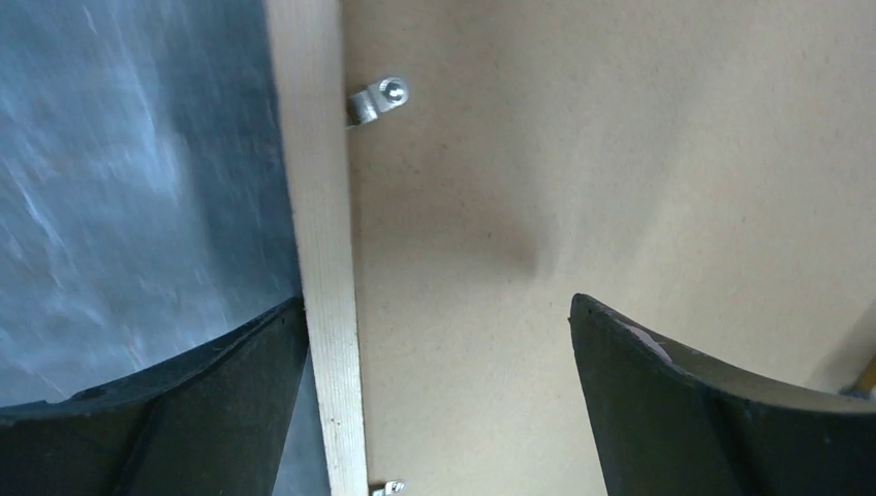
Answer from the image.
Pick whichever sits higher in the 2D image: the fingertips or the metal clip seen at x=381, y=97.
The metal clip seen at x=381, y=97
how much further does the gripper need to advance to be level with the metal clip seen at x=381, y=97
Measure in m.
0.03 meters
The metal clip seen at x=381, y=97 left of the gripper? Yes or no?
Yes
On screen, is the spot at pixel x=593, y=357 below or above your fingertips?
Below
